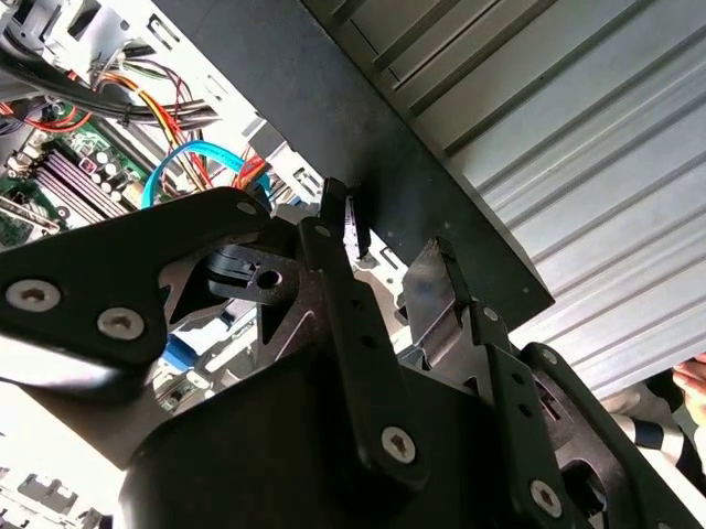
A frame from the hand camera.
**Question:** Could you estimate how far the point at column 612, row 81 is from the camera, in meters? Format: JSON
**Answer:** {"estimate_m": 0.293}

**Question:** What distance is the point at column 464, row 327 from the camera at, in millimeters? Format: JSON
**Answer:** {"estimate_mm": 115}

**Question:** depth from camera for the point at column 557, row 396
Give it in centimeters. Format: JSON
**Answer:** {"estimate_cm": 10.5}

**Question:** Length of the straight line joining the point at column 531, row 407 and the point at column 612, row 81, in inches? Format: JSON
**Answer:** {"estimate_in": 11.5}

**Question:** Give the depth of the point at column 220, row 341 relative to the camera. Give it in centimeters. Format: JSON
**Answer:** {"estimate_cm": 23.4}

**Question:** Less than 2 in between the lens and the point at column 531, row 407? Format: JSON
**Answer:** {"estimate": false}

